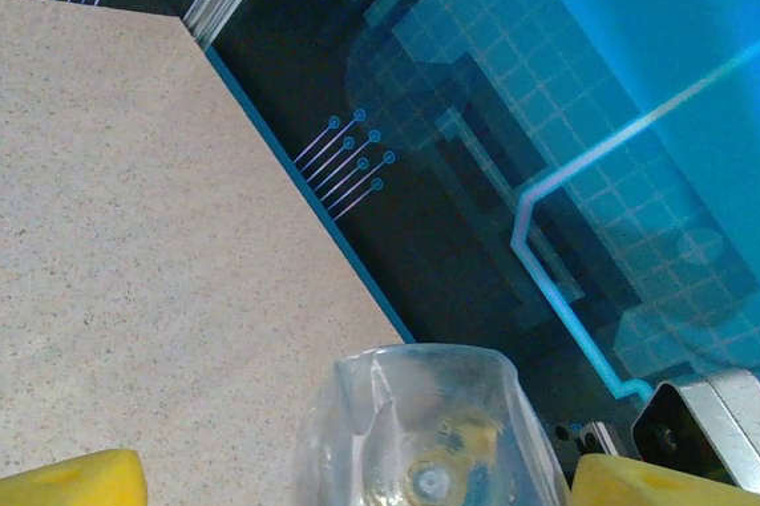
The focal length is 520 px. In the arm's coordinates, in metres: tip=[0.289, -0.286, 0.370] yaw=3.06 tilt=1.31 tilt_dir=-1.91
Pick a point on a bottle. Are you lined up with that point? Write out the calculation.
Bottle: at (431, 502)
Going straight down, the gripper lands at: (356, 479)
Gap right in the picture ≈ 0.006 m
Gap up in the picture ≈ -0.005 m
Picture right, in the arm's axes = (cos(yaw), sin(yaw)) = (cos(3.06), sin(3.06)) = (-0.997, 0.082)
Picture up, in the arm's axes = (-sin(yaw), cos(yaw)) = (-0.082, -0.997)
Move = gap right × picture right + gap up × picture up = 0.006 × (-0.997, 0.082) + (-0.005) × (-0.082, -0.997) = (-0.006, 0.005) m
New position = tip + move = (0.289, -0.286) + (-0.006, 0.005) = (0.283, -0.281) m
Distance to move = √((-0.006)² + 0.005²) = 0.008 m
Lined up (within 0.02 m)? 0.008 < 0.02, so yes
